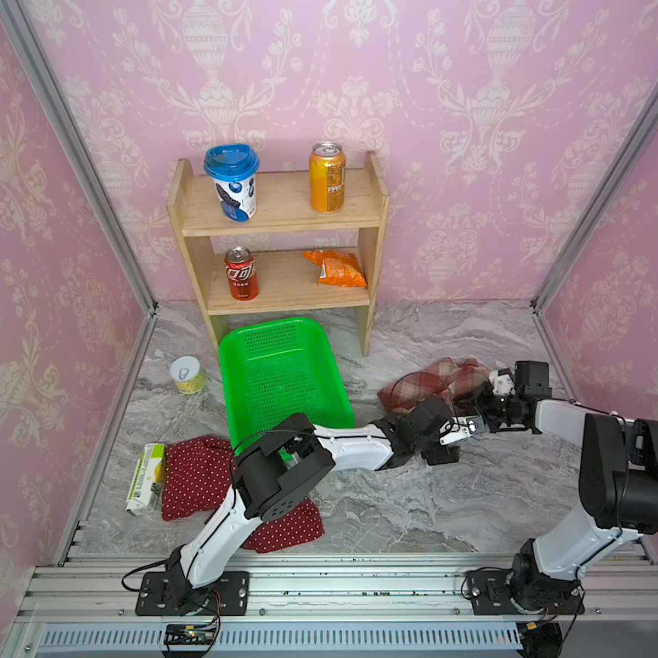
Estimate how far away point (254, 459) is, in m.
0.56
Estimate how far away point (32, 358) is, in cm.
78.0
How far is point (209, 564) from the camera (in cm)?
61.3
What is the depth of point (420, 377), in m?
1.03
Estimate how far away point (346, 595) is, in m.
0.77
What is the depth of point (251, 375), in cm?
106.1
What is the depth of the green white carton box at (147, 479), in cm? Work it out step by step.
Physical span ~ 15.0 cm
Endpoints: (141, 516), (153, 442)
Span in the image = sqrt((153 - 141)**2 + (516 - 442)**2) = 75 px
Focal length ~ 410 px
Depth = focal length * physical span / span in the image = 410 * 15.0 / 75 = 82.0 cm
